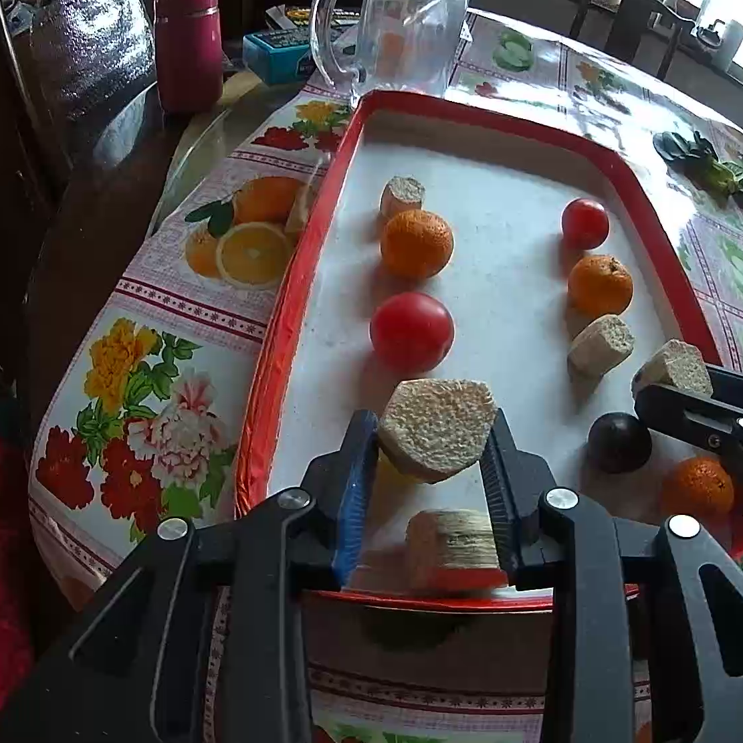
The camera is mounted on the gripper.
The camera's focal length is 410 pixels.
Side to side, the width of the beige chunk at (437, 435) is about twenty-eight millimetres.
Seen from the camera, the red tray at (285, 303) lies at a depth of one hundred forty-three millimetres.
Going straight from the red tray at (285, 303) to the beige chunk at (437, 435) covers seventy-six millimetres.
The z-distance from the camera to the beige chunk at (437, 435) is one hundred one millimetres.
